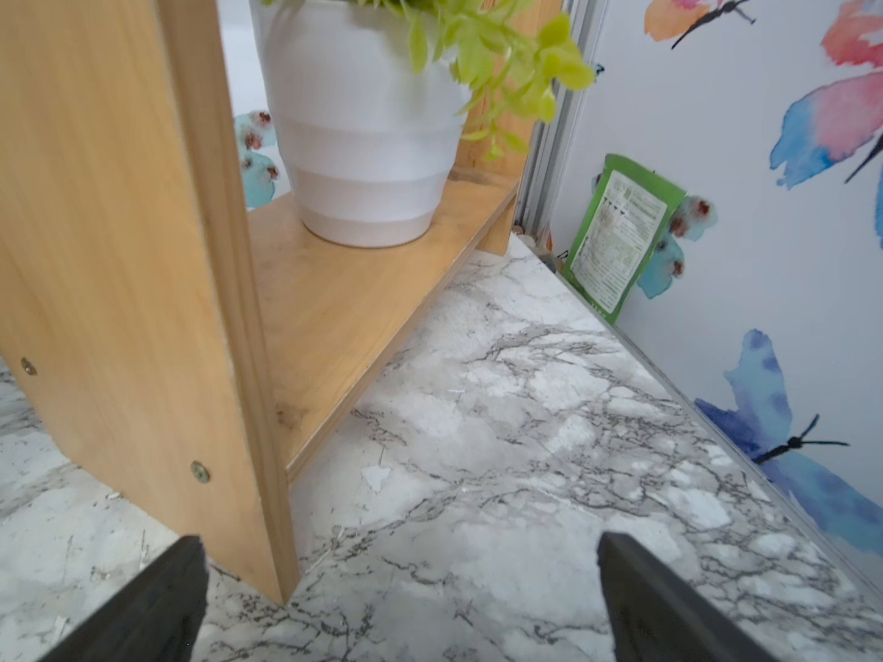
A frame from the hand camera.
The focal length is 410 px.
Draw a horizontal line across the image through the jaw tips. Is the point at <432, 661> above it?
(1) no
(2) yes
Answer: (1) no
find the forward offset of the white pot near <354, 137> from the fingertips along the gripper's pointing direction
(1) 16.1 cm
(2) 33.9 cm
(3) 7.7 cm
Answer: (1) 16.1 cm
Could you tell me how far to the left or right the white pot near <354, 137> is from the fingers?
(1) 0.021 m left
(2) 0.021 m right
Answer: (1) 0.021 m left
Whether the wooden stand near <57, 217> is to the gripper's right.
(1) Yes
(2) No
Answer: (2) No
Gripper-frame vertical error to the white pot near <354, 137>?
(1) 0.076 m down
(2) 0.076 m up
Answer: (2) 0.076 m up
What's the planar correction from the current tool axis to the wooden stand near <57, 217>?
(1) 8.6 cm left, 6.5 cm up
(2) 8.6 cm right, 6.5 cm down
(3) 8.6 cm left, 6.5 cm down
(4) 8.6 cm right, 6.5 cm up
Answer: (1) 8.6 cm left, 6.5 cm up
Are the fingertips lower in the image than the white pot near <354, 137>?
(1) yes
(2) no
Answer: (1) yes
